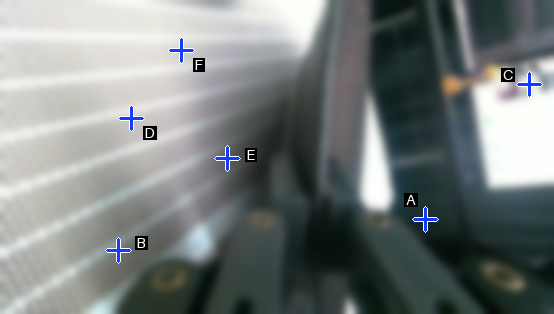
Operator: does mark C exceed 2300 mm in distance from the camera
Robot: nope
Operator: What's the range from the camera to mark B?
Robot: 89 mm
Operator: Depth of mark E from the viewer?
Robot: 137 mm
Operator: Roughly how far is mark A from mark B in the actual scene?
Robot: 2240 mm
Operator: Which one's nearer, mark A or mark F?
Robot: mark F
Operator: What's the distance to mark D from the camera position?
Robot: 99 mm
